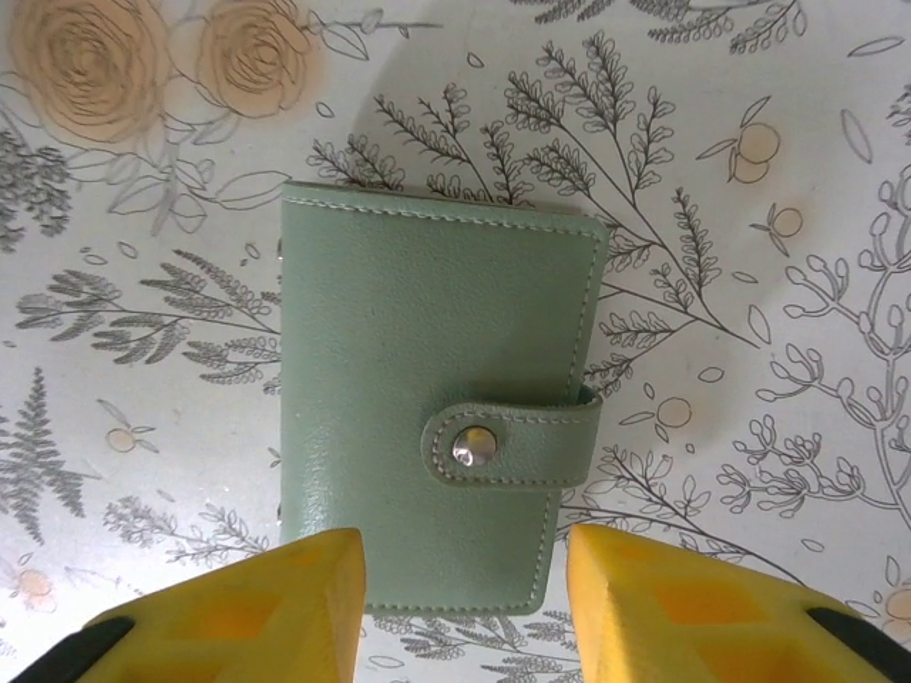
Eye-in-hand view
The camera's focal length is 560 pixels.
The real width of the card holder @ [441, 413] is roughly 0.076 m.
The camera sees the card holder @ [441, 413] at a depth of 0.122 m.
